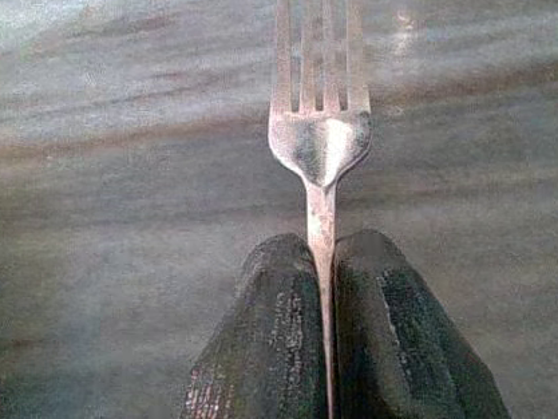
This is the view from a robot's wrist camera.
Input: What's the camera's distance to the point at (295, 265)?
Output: Around 8.9 cm.
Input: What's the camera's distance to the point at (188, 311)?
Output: Around 10.7 cm.
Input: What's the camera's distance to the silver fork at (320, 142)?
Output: Around 12.8 cm.
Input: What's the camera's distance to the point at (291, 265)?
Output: Around 8.9 cm.
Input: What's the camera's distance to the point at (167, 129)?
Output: Around 14.9 cm.
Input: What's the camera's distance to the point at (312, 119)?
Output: Around 13.3 cm.
